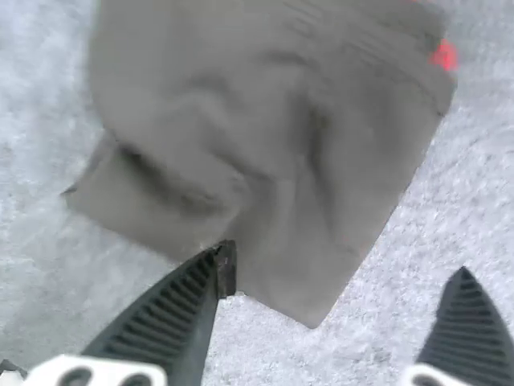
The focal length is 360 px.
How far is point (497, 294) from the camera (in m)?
0.27
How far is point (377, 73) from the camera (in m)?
0.20
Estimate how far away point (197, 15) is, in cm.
18.6
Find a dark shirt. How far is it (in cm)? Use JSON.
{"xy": [265, 137], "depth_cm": 20.9}
